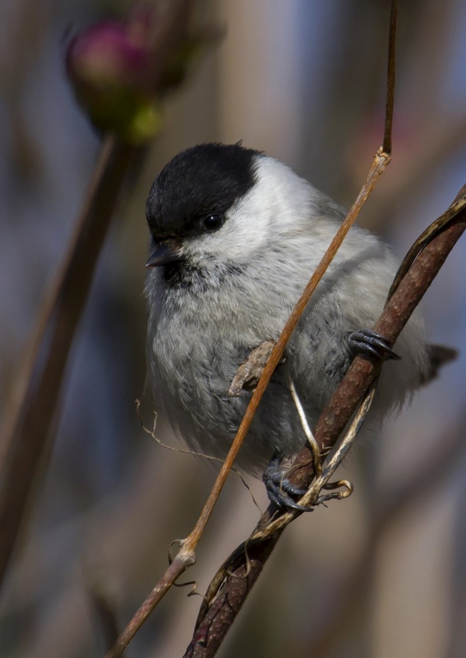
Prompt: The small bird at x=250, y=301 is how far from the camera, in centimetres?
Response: ~16.7 cm

